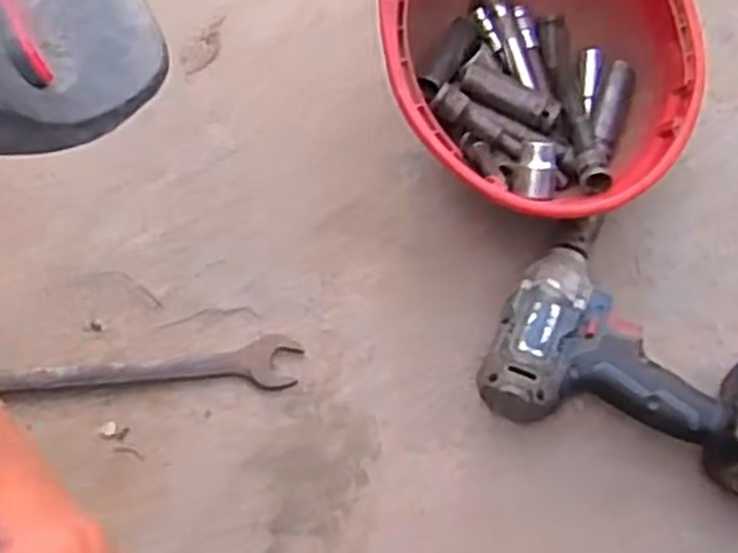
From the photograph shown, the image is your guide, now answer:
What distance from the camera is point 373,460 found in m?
0.600

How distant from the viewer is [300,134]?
2.340 ft

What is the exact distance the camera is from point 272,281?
651 millimetres

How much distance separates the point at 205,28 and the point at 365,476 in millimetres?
414

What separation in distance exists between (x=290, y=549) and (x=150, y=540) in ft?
0.312

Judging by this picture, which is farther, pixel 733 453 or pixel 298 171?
pixel 298 171

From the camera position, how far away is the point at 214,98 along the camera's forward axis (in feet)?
2.359

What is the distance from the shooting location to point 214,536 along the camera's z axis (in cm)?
57.5

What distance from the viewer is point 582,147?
2.048 ft

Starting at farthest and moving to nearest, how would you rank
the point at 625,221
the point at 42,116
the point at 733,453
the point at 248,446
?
the point at 625,221 → the point at 248,446 → the point at 733,453 → the point at 42,116

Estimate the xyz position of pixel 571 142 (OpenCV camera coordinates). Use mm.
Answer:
(155, -103, 638)

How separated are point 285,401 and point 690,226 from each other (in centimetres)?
35.1

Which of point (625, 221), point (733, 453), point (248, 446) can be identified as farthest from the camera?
point (625, 221)

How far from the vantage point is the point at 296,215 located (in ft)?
2.228

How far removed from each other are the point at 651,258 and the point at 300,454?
31.6cm

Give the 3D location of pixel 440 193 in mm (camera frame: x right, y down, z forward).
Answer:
(59, -69, 687)

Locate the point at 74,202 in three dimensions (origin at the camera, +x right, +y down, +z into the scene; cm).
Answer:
(-23.7, -6.0, 68.2)

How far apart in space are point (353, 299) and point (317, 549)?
0.185m

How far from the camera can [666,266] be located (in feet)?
2.171

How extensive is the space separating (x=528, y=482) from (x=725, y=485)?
13.4 centimetres

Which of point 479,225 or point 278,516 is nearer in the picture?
point 278,516

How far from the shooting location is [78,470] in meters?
0.591

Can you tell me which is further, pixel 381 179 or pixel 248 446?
pixel 381 179
